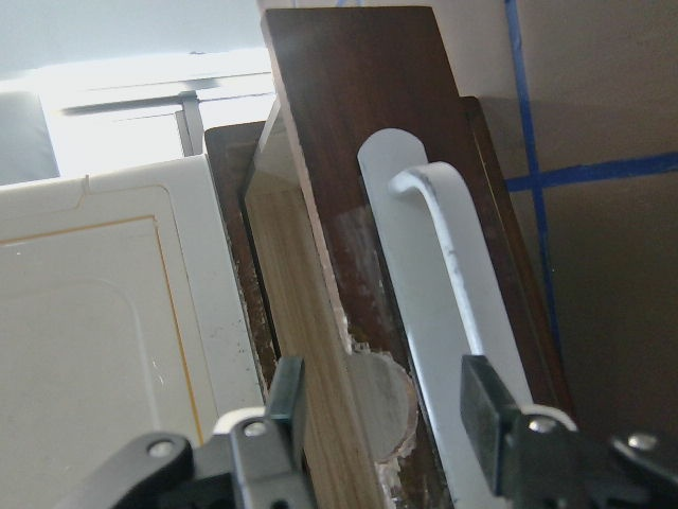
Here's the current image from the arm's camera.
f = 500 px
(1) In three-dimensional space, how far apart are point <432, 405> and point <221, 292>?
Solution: 16.9 centimeters.
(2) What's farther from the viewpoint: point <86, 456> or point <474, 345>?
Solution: Point <86, 456>.
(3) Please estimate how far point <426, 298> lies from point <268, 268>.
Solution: 14.7 centimeters.
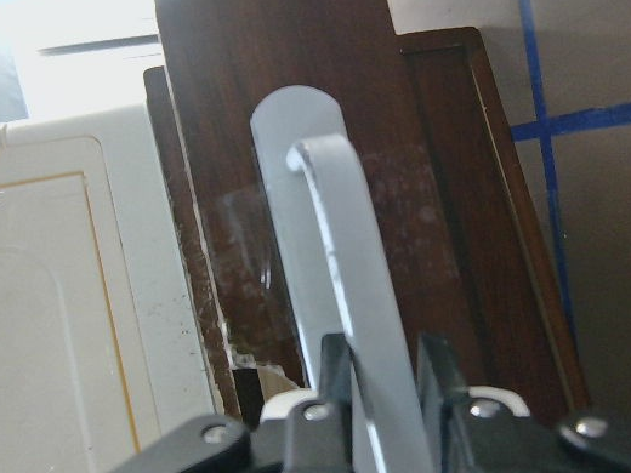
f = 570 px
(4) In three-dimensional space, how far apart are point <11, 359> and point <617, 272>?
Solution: 30.4 centimeters.
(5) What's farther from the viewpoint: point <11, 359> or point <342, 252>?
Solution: Point <11, 359>.
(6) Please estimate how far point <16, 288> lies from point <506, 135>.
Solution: 28.2 centimeters.
